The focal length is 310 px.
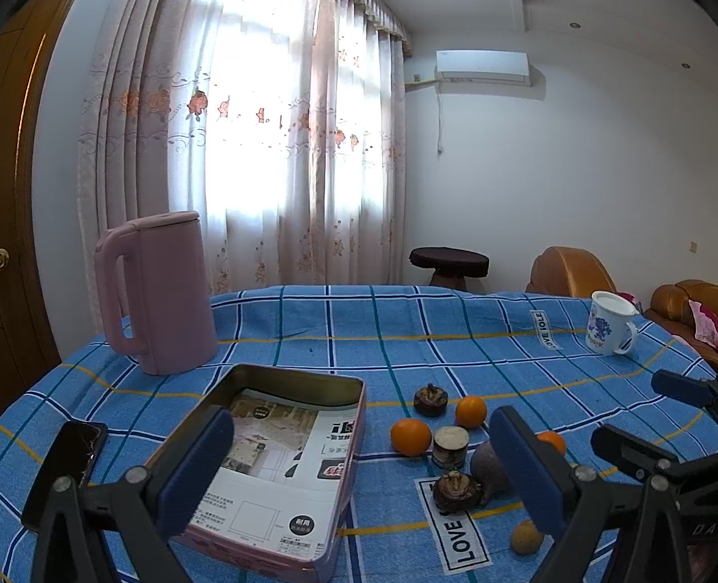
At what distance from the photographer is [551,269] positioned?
4.952 ft

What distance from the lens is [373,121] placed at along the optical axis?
6.590 feet

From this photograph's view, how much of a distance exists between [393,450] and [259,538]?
148 mm

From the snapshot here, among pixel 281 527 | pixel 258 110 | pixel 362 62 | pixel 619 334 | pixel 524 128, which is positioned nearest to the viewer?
pixel 281 527

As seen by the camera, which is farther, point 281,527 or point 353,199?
point 353,199

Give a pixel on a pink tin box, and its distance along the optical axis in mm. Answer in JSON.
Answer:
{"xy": [288, 545], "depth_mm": 158}

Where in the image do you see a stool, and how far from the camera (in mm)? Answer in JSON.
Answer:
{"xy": [450, 264], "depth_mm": 2119}

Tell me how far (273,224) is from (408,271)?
1578 millimetres

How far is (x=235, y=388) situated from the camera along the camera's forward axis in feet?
1.034

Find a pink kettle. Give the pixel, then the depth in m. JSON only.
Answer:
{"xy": [160, 291], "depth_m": 0.341}

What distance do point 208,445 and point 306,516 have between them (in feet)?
0.525

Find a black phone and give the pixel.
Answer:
(63, 468)

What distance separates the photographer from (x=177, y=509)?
0.056 metres

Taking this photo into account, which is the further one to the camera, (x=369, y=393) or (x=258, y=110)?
(x=258, y=110)

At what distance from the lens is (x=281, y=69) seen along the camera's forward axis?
3.796ft

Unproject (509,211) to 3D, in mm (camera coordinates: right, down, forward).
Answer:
(1253, -698, 2308)

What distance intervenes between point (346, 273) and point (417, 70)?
205.6 centimetres

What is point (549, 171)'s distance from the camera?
2054 mm

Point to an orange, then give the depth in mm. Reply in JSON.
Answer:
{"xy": [410, 436], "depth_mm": 249}

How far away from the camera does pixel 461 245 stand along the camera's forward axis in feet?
8.414

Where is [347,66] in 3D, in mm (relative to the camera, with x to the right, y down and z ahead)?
(-74, -1457, 1591)

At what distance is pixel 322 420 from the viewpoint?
0.299m

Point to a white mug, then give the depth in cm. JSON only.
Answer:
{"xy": [611, 329], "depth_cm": 41.2}
